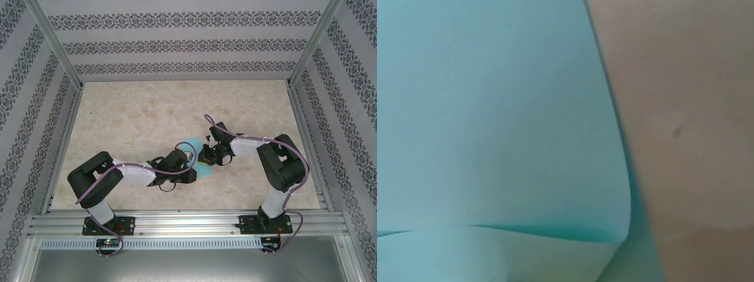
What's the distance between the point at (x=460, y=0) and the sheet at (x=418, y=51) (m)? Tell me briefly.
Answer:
Looks like 0.015 m.
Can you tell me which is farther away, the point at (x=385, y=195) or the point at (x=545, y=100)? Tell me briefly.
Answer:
The point at (x=385, y=195).
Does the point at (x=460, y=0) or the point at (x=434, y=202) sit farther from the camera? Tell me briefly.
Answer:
The point at (x=434, y=202), by depth.
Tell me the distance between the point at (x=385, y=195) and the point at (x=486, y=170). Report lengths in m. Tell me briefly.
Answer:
Approximately 0.038 m.
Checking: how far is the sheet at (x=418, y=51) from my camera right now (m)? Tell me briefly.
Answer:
That's 0.075 m.
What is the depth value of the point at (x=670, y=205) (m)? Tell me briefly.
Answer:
Roughly 0.063 m from the viewpoint.
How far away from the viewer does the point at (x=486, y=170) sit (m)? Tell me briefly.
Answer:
Close to 0.078 m.
